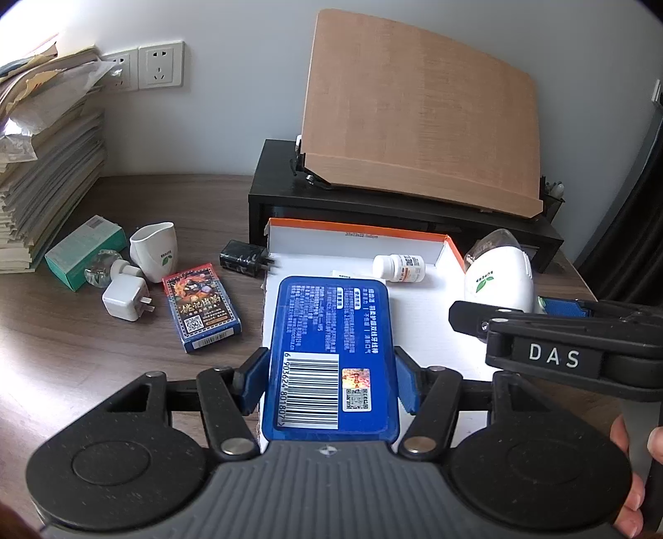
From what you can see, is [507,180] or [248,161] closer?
[507,180]

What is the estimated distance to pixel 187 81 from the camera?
384 millimetres

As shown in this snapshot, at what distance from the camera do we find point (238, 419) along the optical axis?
2.83 inches

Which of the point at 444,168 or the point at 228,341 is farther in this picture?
the point at 444,168

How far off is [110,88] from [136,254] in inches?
14.49

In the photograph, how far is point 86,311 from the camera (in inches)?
10.16

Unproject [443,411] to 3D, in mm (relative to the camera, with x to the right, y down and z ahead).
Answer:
(30, 34, 74)

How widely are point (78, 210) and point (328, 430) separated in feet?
1.725

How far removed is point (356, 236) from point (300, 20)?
349 millimetres

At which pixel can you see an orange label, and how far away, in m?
(400, 268), 0.339 m

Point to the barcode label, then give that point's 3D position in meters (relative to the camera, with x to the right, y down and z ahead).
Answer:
(310, 391), at (-0.008, 0.043, 0.119)

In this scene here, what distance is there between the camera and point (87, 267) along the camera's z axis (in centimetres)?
26.9

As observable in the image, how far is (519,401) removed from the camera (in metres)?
0.080

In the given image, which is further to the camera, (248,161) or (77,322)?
(248,161)

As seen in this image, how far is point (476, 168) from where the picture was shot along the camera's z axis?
1.252 ft

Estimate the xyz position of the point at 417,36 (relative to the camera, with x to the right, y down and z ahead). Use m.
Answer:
(0.126, -0.357, 0.328)

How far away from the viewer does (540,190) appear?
0.495 meters

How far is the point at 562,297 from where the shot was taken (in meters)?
0.410

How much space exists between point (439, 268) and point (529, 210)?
0.184 m
